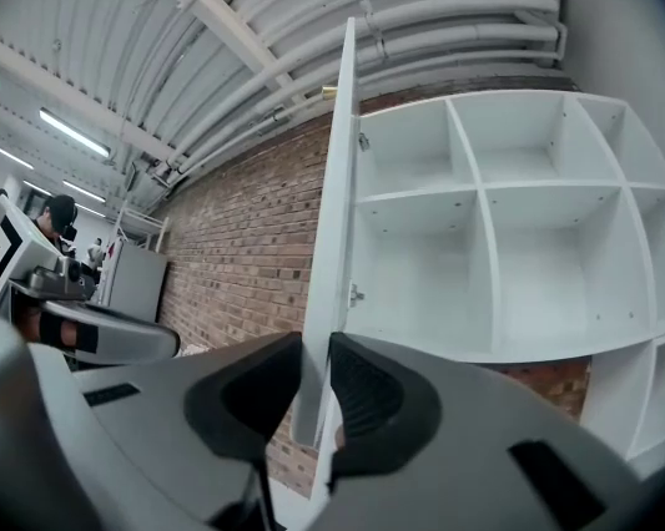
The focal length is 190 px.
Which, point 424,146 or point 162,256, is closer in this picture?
point 424,146

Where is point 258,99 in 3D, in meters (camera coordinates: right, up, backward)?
(-0.527, 1.209, -1.004)

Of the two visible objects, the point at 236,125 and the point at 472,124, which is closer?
the point at 472,124

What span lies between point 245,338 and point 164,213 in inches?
114.14

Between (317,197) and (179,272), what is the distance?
1521 mm

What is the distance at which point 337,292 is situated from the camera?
0.115m

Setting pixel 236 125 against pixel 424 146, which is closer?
pixel 424 146

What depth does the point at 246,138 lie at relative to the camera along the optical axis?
4.266 feet

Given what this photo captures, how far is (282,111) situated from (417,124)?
103.7cm

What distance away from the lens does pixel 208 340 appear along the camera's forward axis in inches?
40.66

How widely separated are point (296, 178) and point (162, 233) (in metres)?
2.087

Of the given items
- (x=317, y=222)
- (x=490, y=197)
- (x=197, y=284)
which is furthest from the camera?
(x=197, y=284)

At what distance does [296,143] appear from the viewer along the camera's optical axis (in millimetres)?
1078

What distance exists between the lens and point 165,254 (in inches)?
69.55

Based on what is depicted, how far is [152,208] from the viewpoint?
2.777 m

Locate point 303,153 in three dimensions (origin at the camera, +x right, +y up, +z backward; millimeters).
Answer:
(-169, 676, -1014)

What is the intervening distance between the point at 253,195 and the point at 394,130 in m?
0.977

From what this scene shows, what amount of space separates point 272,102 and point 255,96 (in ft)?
0.844

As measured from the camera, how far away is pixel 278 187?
1.039 meters

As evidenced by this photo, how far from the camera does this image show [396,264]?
1.633 feet

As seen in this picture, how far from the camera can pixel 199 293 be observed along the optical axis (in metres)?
1.193

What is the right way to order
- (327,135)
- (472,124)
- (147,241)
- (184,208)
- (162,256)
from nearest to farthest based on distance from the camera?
(472,124) < (327,135) < (162,256) < (184,208) < (147,241)

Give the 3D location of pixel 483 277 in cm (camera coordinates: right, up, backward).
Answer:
(25.7, -2.6, -28.0)
